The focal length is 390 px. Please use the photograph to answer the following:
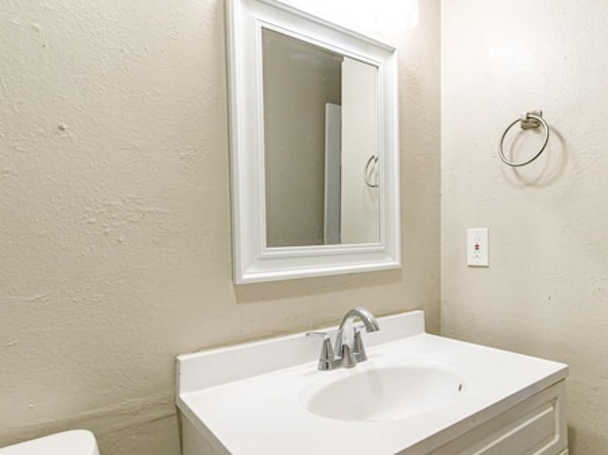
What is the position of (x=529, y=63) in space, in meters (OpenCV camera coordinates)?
(0.63, -0.46, 1.03)

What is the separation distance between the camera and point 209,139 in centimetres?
90

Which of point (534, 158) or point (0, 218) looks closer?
point (0, 218)

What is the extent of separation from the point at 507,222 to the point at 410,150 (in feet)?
1.22

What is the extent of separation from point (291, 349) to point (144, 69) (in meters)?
0.69

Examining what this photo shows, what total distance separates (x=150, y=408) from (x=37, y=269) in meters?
0.34

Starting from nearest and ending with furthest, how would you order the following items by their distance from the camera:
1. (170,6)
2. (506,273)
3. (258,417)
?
(258,417) → (170,6) → (506,273)

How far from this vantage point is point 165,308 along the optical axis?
840mm

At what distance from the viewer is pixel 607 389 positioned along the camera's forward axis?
85cm

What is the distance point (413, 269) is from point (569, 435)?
611 millimetres

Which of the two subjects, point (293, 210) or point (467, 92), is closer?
point (293, 210)

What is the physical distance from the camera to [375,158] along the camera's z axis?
1.14m

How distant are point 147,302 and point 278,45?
0.67m

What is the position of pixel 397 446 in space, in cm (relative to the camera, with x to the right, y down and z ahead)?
(14, 33, 55)

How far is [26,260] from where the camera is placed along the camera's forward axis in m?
0.73

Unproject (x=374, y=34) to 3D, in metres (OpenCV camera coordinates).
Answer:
(0.21, -0.56, 1.14)

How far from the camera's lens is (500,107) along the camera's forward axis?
43.3 inches

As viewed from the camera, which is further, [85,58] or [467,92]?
[467,92]

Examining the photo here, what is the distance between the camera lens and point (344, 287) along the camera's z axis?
1.07m

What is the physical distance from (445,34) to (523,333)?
998 millimetres

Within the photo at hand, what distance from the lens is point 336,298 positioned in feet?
3.47

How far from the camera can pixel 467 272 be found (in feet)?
3.92

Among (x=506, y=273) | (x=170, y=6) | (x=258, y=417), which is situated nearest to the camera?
(x=258, y=417)
